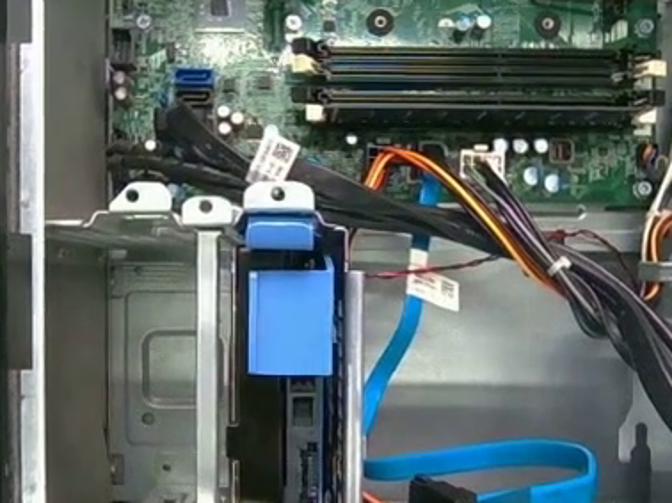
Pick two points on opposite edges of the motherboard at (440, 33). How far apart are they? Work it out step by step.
True size ≈ 24.5 cm
Edge pixels: (112, 33), (658, 33)
Apparent size = 658 - 112 = 546 px
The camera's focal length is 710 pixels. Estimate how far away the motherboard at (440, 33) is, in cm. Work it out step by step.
Depth = focal length · true size / apparent size = 710 · 24.5 / 546 = 31.9 cm
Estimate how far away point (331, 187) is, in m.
0.25
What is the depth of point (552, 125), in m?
0.32
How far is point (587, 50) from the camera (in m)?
0.31
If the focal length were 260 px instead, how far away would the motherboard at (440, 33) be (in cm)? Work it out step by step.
Depth = focal length · true size / apparent size = 260 · 24.5 / 546 = 11.7 cm
